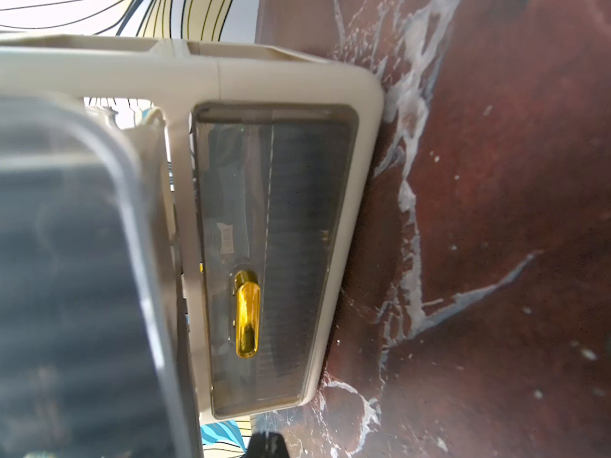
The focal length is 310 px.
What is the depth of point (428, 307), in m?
0.117
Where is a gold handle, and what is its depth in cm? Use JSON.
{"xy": [247, 312], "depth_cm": 15.7}
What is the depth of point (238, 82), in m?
0.110
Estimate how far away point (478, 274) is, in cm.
9.5
